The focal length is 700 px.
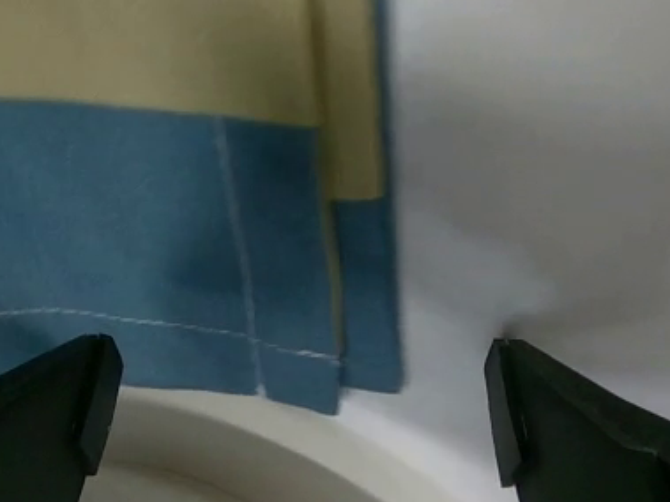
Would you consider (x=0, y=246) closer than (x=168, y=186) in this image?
No

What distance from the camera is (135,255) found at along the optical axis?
0.155 m

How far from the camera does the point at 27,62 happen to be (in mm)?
131

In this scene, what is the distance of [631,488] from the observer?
0.082 meters

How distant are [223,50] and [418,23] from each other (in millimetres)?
34

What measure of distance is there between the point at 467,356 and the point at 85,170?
0.089 metres

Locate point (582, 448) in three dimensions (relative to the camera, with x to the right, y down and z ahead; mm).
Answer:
(35, 28, 98)

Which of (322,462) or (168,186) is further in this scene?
(322,462)

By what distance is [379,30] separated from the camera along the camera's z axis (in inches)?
4.27

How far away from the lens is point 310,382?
6.48 inches

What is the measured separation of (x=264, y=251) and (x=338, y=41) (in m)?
0.049

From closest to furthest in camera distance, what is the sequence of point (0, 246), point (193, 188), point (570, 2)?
point (570, 2)
point (193, 188)
point (0, 246)

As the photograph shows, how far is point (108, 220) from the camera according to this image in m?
0.150

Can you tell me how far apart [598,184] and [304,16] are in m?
0.055

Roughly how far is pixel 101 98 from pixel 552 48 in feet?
0.267

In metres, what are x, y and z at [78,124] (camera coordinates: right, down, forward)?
(-0.051, -0.025, 0.136)

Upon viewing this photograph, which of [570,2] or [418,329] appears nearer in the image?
[570,2]

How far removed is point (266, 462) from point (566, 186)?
12.3 centimetres

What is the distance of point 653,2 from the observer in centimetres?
9.5

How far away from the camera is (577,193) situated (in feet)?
0.380

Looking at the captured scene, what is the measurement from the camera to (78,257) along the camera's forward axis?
15.9 cm

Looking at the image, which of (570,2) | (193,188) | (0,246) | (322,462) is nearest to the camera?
(570,2)

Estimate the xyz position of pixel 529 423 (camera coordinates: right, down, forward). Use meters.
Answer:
(0.035, 0.031, 0.125)
